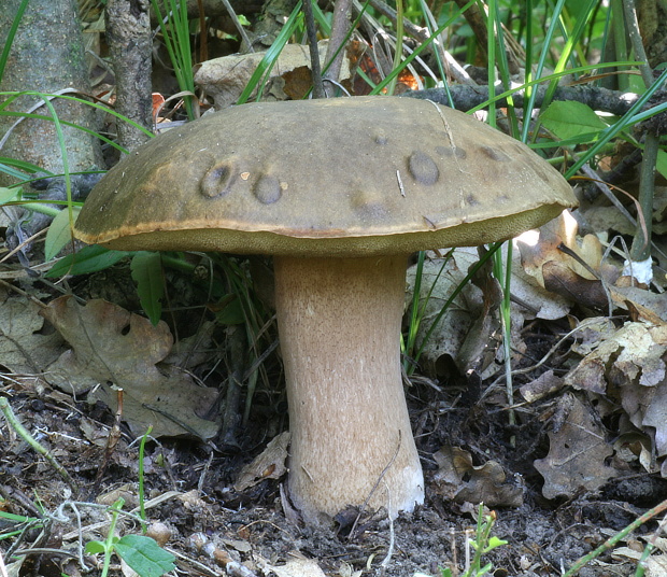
- What distance is there between the thick pale stem at (345, 385) and the mushroom cap at (325, 183)? [inches]
- 3.1 inches
- Can you measure the dried oak leaf at (127, 367) to the green plant stem at (646, 199)? [inches]
- 8.0 inches
- Is the point at (183, 459) in excess of 30 inches from the lens? (yes/no)
- no
- I need to know which of the mushroom cap at (325, 183) and the twig at (377, 484) is farther from the camera.
- the twig
- Let me know the depth of the thick pale stem at (345, 385). [inches]
- 12.4 inches
